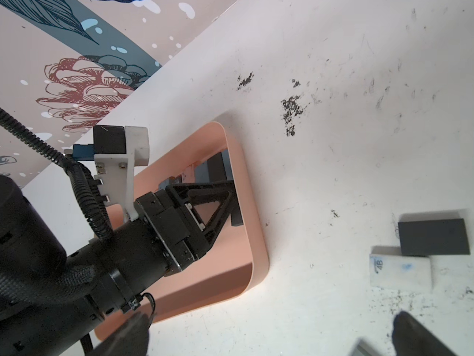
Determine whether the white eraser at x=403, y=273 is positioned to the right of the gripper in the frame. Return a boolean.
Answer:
True
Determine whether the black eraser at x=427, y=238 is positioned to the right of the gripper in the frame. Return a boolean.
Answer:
True
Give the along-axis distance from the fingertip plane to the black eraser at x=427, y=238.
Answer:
About 9.3 centimetres along the axis.
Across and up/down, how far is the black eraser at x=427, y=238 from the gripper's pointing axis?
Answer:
You'd move 12.1 centimetres right and 3.2 centimetres down.
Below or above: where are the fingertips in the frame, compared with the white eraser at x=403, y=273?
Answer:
In the frame, the fingertips are below the white eraser at x=403, y=273.
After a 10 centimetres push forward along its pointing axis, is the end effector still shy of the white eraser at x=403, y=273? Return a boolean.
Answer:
False
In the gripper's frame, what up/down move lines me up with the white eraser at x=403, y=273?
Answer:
Go 5.7 centimetres down.
